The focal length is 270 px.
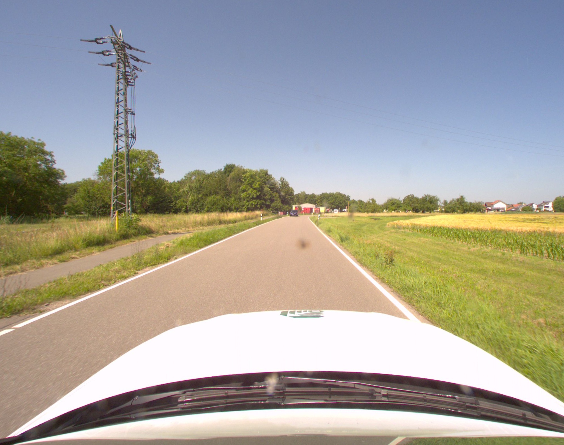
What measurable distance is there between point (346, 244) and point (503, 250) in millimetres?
8646

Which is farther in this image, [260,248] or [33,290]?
[260,248]

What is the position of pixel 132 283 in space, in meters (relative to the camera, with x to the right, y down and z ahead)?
(-3.21, 1.28, 6.05)

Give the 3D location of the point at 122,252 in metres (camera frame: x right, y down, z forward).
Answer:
(-6.98, 1.29, 12.31)

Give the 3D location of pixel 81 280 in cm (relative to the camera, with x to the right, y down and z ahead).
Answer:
(-457, 130, 648)

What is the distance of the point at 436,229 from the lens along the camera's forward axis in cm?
2429

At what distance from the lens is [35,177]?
38.9 metres

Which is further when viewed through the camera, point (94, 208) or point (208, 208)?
point (208, 208)

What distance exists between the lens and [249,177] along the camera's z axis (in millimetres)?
78086

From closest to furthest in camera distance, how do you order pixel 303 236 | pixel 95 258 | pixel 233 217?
pixel 95 258 → pixel 303 236 → pixel 233 217

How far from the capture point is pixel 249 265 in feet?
24.7

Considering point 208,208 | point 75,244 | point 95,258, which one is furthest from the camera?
point 208,208

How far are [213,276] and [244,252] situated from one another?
11.5 ft

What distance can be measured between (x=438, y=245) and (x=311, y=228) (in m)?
10.1

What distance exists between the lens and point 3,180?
118ft

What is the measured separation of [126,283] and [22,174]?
56407 mm

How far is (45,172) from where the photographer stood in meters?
41.3

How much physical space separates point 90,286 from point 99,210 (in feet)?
197

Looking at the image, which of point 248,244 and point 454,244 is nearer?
point 248,244

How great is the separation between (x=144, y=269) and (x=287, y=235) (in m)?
9.14

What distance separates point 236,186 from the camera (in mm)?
80240

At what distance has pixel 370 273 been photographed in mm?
6455

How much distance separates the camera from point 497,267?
9812 mm
